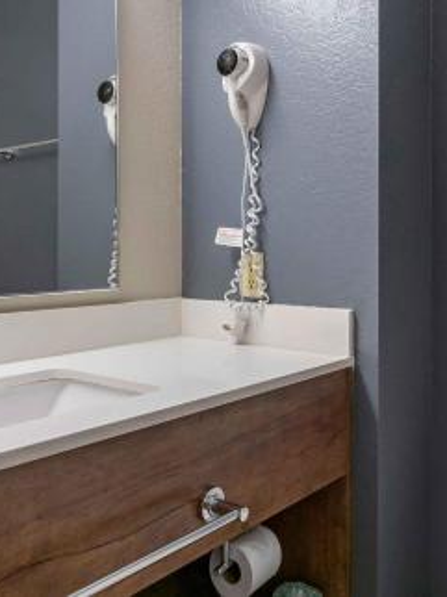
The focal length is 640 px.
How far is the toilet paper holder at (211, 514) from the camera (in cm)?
96.3
